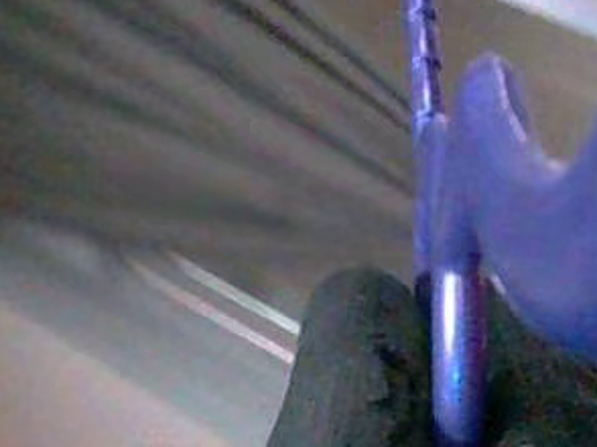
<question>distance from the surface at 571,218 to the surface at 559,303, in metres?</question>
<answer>0.006 m</answer>
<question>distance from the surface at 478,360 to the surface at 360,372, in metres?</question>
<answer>0.010 m</answer>
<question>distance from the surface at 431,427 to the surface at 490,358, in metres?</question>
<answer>0.008 m</answer>
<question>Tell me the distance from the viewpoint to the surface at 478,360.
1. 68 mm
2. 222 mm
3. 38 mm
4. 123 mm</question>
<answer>1</answer>
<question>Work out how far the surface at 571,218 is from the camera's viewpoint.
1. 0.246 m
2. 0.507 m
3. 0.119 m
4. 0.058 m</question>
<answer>4</answer>
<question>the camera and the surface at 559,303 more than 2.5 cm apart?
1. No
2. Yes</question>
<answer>2</answer>
